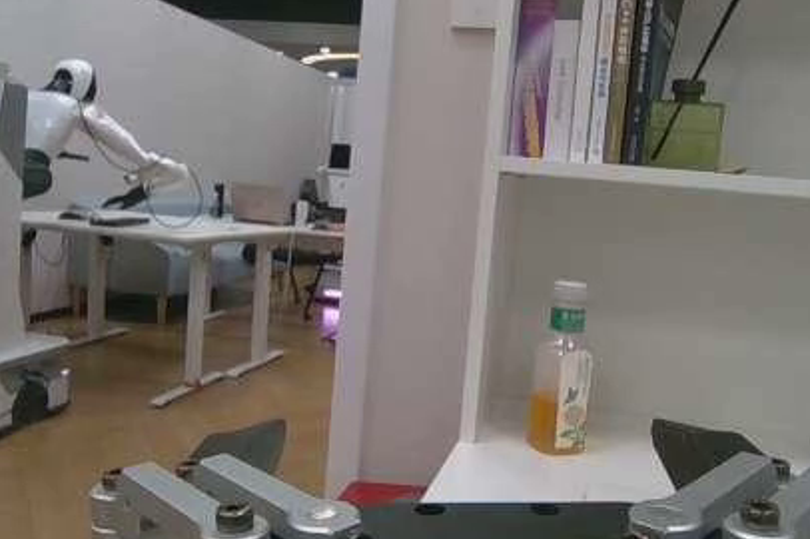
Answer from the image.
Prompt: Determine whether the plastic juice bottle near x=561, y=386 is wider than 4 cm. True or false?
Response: True.

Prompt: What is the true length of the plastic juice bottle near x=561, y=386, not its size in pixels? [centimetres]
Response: 19.7

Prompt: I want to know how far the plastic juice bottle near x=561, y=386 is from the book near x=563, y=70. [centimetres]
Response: 37.1

